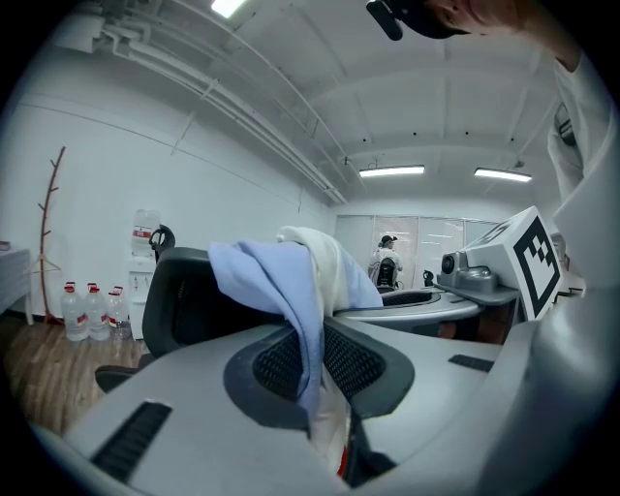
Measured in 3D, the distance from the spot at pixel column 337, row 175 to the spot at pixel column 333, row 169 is 0.22 m.
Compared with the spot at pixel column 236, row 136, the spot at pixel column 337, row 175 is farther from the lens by 1.90 m.
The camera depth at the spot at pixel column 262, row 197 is 2.30 m.
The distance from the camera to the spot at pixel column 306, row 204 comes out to 3.28 m.
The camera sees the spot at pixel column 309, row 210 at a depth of 3.39 m.
